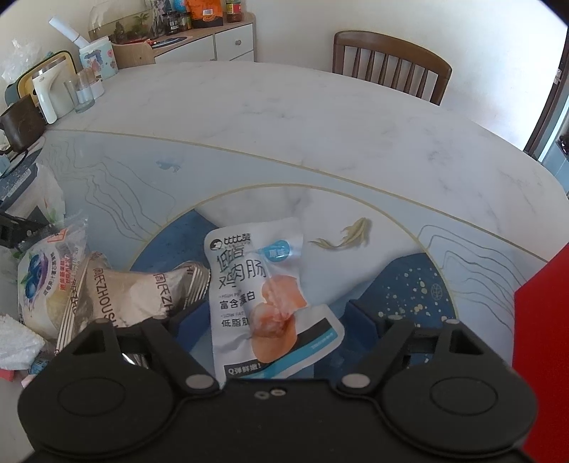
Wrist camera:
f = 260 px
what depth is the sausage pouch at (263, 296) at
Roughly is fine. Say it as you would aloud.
fifteen centimetres
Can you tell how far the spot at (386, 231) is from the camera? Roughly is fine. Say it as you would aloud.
twenty centimetres
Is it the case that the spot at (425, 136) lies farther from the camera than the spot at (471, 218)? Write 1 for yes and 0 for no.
1
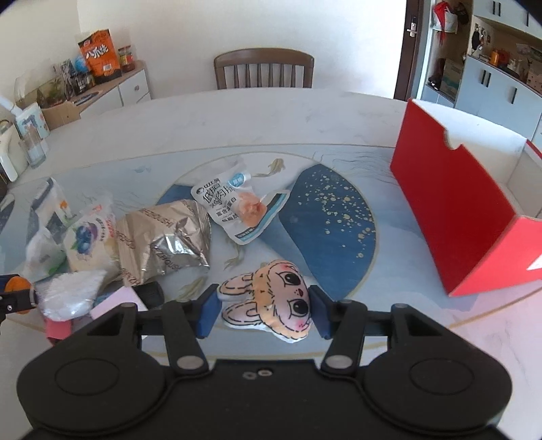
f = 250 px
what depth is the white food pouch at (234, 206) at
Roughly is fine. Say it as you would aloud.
twenty-five centimetres
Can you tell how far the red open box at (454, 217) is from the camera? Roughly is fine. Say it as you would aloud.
eighteen centimetres
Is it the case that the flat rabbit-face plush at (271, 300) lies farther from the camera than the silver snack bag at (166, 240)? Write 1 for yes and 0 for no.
0
